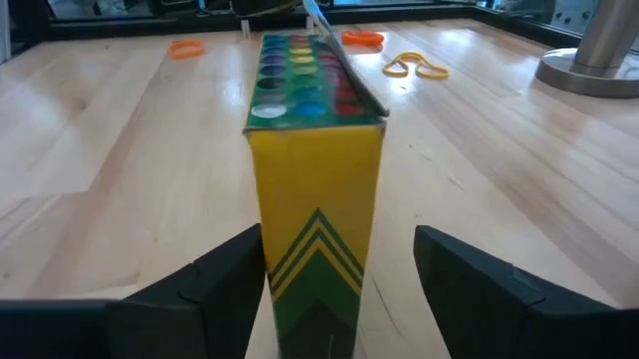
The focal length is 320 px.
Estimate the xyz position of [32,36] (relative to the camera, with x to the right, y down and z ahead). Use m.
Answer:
(-0.420, -0.216, 0.473)

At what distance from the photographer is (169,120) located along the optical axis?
0.27 metres

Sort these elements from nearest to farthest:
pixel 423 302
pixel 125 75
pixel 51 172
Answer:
pixel 423 302, pixel 51 172, pixel 125 75

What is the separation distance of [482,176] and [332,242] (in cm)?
16.4

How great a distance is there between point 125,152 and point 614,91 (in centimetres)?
42.9

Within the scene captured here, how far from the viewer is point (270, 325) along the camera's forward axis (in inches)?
4.83

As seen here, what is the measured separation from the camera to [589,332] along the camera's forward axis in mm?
46

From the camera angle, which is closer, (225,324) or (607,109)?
(225,324)

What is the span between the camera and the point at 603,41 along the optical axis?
305 mm

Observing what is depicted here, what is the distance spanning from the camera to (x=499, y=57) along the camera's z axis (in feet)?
1.34

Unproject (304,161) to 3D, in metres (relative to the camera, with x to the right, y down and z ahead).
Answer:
(-0.002, -0.004, 0.062)

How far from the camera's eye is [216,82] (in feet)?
1.13

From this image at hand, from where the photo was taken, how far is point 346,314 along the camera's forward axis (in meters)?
0.09

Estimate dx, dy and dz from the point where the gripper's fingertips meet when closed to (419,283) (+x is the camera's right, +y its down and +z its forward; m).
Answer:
(0.033, 0.024, 0.027)

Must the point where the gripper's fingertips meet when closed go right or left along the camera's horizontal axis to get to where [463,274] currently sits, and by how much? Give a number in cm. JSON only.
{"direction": "right", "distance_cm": 2.5}

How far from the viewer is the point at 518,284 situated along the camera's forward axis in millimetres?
65

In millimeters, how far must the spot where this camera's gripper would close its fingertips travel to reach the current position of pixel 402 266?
48

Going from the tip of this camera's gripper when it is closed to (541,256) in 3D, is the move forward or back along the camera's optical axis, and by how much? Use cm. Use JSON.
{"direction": "forward", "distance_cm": 4.0}

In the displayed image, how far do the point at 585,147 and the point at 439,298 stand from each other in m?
0.23

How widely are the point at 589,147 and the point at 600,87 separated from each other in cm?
11.6

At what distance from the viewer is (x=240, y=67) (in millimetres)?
382

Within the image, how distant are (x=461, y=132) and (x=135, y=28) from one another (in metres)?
0.51

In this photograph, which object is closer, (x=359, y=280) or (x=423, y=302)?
(x=359, y=280)

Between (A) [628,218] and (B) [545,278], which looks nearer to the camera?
(B) [545,278]

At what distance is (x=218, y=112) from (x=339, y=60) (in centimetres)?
22.0

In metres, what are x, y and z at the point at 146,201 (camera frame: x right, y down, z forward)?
(-0.098, 0.011, 0.186)

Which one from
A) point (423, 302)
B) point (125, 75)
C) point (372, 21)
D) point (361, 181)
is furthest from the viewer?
point (372, 21)
